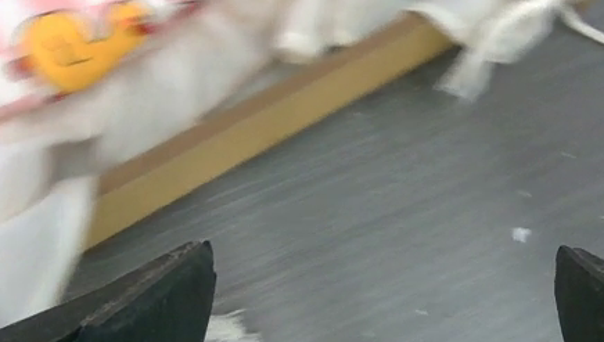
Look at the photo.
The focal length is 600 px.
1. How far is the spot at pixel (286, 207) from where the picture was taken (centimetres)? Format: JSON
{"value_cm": 36.3}
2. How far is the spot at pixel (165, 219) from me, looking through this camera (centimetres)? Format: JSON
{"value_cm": 35.6}
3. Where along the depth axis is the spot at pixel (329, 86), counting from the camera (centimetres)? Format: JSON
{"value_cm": 29.9}
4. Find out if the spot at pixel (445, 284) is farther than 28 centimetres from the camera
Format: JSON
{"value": true}
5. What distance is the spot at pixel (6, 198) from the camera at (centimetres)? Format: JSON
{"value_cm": 23.3}
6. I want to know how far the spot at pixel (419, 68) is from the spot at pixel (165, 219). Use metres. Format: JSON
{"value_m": 0.187}
